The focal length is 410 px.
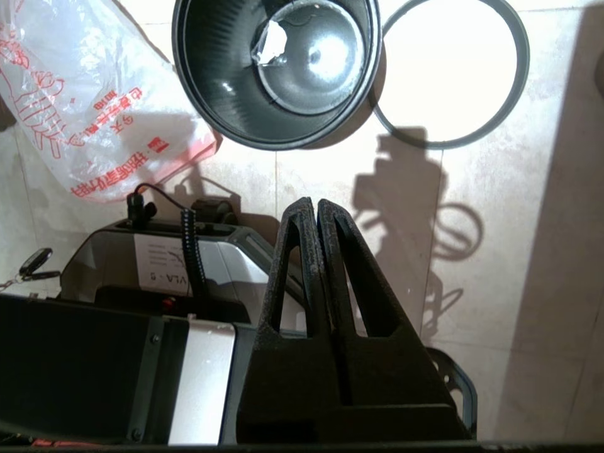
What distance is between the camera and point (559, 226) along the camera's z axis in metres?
0.72

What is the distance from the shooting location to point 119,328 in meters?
0.38

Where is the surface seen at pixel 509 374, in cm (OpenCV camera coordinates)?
(41.4, 29.7, 82.6)

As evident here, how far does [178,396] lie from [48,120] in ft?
2.08

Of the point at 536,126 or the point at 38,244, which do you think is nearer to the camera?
the point at 536,126

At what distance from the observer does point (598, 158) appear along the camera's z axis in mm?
682

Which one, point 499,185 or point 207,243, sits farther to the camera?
point 499,185

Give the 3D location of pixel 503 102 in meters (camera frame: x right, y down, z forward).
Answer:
(0.332, -0.206, 0.683)

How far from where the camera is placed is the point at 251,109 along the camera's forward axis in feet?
2.06

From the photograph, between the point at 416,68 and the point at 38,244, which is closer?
the point at 416,68

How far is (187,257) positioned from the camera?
58.3 centimetres

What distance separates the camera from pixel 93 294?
66.1cm

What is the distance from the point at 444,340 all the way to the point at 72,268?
2.342 feet

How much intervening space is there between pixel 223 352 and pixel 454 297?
55.0 cm

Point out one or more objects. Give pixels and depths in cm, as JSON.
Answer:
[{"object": "bin", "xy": [212, 81], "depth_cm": 56.0}]

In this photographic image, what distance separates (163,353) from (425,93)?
583 mm

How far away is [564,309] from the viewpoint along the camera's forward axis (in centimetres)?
76.7

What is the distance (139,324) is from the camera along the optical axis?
0.41 metres
